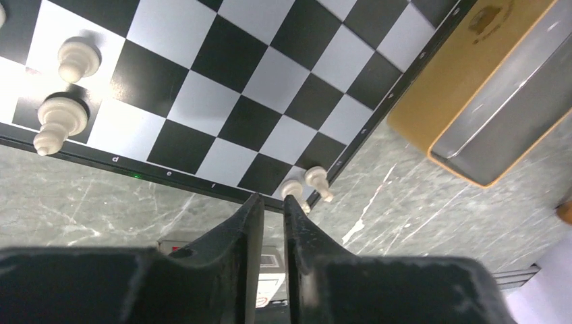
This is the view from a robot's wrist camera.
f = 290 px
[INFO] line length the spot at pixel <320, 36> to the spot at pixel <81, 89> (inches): 5
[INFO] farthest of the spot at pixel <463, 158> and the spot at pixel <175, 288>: spot at pixel <463, 158>
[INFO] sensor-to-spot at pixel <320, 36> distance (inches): 7
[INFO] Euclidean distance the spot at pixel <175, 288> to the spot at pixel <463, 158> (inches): 13
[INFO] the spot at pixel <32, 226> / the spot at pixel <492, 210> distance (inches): 21
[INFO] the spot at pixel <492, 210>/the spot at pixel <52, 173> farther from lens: spot at pixel <492, 210>
